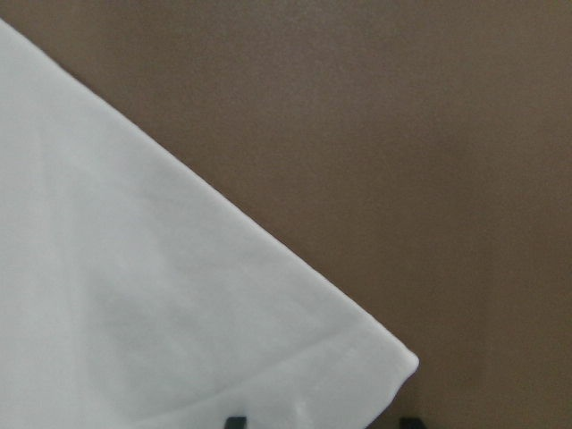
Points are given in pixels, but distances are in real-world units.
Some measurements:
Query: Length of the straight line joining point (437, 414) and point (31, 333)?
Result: 147 mm
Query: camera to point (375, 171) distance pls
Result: 144 mm
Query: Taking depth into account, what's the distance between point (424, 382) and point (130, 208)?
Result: 120 mm
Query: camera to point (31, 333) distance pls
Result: 147 mm
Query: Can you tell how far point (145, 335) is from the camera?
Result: 146 mm
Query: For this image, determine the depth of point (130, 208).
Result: 145 mm
